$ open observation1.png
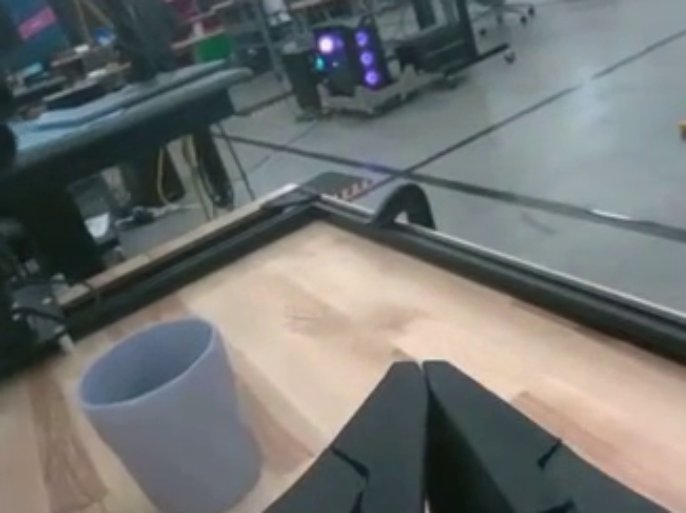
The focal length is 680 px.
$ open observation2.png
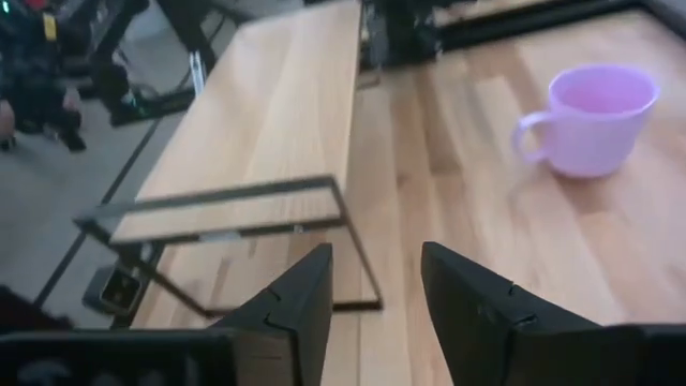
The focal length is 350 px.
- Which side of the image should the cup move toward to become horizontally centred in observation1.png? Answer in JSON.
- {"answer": "right"}
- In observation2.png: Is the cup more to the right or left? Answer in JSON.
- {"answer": "right"}
